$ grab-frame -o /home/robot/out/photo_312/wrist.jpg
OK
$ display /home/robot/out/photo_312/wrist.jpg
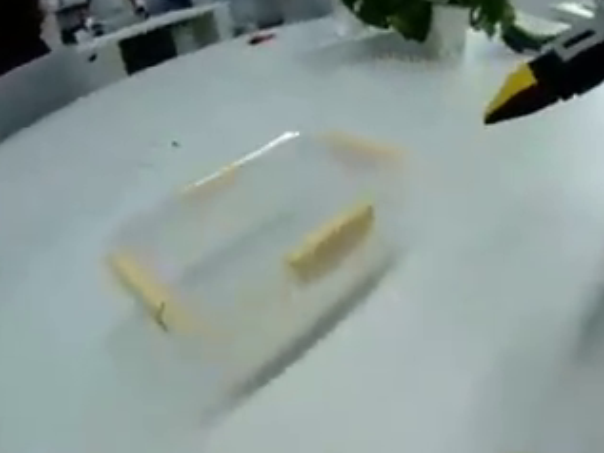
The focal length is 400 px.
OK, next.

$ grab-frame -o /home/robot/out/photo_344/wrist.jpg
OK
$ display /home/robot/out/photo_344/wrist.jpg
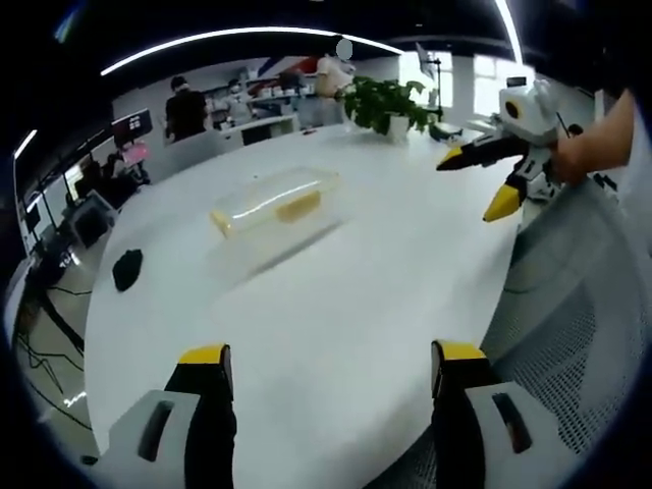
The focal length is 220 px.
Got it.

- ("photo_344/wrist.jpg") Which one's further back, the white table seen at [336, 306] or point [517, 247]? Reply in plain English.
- Point [517, 247] sits farther back.
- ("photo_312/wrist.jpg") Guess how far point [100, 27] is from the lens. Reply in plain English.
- 372.1 cm, roughly.
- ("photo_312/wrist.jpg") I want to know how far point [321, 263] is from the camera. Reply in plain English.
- 20.2 cm, roughly.
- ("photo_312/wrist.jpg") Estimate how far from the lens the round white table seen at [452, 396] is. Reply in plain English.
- It's 19.4 cm away.
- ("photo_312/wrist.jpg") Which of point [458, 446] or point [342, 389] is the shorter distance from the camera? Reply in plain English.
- Point [458, 446], it seems.
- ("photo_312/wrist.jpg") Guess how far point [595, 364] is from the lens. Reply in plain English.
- I'd estimate 19.1 cm.
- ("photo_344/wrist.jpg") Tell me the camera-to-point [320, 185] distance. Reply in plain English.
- About 26.6 cm.
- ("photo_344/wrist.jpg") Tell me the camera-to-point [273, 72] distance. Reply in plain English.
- About 382.2 cm.
